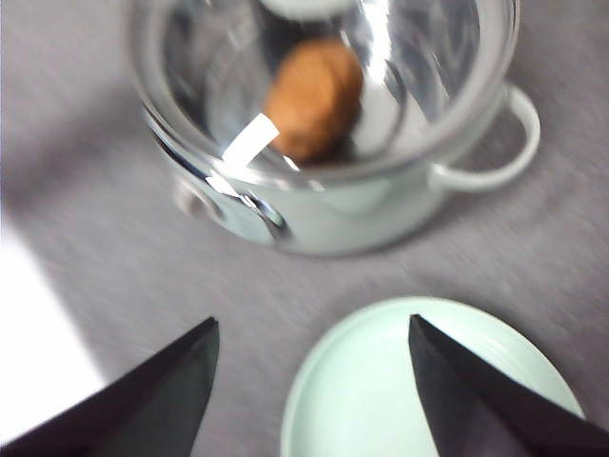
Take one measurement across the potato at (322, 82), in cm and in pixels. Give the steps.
Actual size ~ 8.8 cm
Edges: (284, 153), (344, 45)
Size in pixels = sqrt((344 - 284)**2 + (153 - 45)**2) = 124 px
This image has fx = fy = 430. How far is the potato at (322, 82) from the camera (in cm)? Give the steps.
Distance from the camera = focal length * actual size / size in pixels = 430 * 8.8 / 124 = 30.5 cm
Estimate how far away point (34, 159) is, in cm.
41.3
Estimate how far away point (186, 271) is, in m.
0.363
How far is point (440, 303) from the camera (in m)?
0.310
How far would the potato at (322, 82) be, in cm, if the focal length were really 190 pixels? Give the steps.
Distance from the camera = focal length * actual size / size in pixels = 190 * 8.8 / 124 = 13.5 cm
